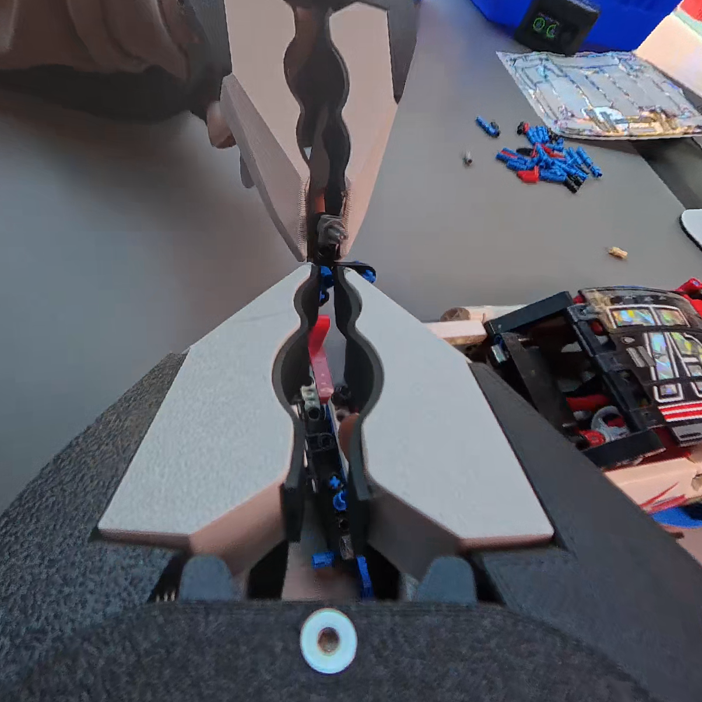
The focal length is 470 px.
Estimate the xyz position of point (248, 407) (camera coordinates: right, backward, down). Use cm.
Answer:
(-1.9, -8.4, 1.0)

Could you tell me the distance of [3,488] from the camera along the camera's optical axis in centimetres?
16.6

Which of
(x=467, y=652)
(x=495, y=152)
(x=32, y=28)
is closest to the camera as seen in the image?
(x=467, y=652)

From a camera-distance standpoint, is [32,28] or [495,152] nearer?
[32,28]

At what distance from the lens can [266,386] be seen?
8.8 cm

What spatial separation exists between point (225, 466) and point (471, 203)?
0.318m

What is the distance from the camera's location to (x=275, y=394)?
8.7cm

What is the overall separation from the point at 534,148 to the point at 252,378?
41.2cm

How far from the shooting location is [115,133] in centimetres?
27.4

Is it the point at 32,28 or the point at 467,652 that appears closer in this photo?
the point at 467,652

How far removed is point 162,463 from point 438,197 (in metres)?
0.307

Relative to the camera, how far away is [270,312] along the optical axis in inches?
4.27

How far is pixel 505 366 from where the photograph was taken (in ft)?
0.672

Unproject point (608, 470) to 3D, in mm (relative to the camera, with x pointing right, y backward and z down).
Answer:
(98, -190, 45)

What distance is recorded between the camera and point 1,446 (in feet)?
0.566

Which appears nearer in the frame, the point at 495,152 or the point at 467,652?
the point at 467,652

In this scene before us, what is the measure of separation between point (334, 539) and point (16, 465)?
120 mm

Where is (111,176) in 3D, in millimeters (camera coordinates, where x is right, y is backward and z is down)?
(-138, -256, -100)

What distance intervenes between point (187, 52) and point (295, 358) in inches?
8.49

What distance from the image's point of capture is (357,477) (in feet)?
0.265

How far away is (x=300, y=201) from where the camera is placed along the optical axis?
0.150 metres

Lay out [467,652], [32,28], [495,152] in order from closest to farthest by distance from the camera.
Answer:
[467,652] < [32,28] < [495,152]

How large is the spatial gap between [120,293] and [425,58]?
1.338 ft
